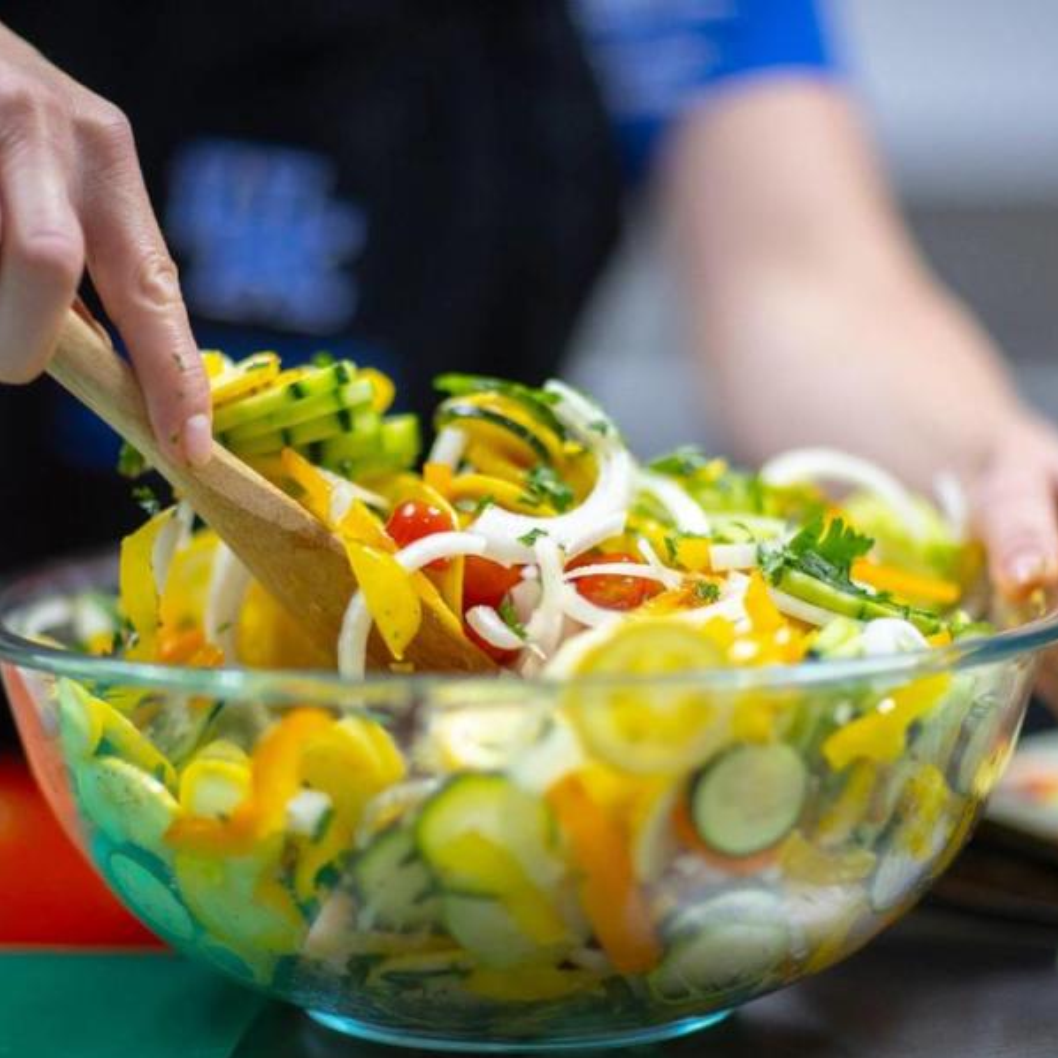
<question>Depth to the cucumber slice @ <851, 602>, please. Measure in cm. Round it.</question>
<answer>65 cm</answer>
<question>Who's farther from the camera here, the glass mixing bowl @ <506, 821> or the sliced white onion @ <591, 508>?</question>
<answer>the sliced white onion</answer>
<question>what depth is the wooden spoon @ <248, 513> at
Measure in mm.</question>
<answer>648 mm</answer>
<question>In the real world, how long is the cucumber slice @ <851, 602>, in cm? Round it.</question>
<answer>4 cm</answer>
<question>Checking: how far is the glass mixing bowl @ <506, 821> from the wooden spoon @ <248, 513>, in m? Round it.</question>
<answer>0.11 m</answer>
